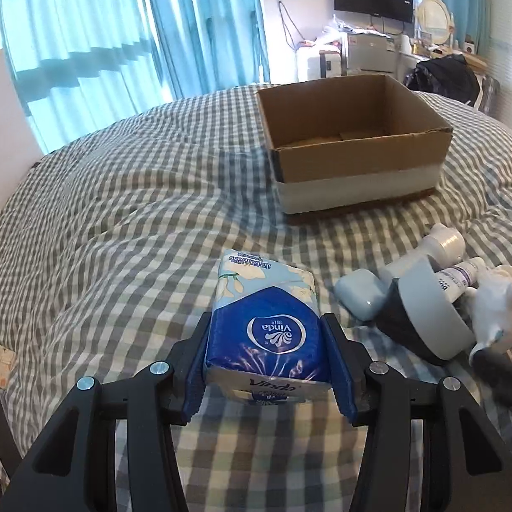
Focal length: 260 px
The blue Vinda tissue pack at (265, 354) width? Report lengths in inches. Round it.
Close to 2 inches.
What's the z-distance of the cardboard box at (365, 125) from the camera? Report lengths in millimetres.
385 millimetres, roughly.
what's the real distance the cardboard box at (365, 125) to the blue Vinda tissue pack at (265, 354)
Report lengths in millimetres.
Best guess: 431 millimetres.
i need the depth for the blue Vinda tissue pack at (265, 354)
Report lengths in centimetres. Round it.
9 centimetres or so.
